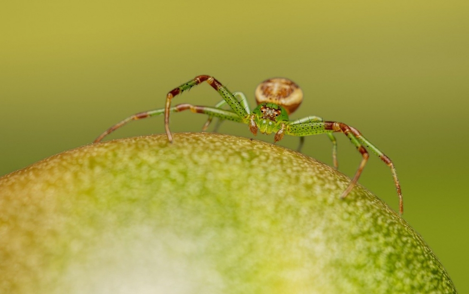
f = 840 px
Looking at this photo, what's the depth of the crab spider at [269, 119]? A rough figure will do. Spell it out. five centimetres
